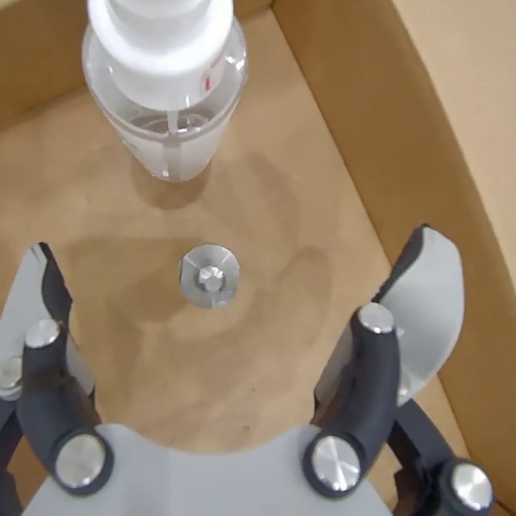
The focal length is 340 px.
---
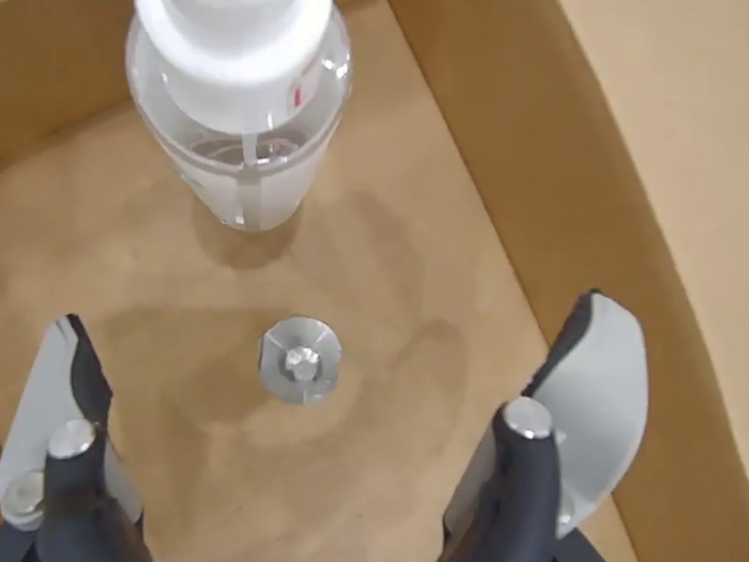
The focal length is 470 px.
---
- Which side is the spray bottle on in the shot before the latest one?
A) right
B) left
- B
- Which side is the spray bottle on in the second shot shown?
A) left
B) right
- A
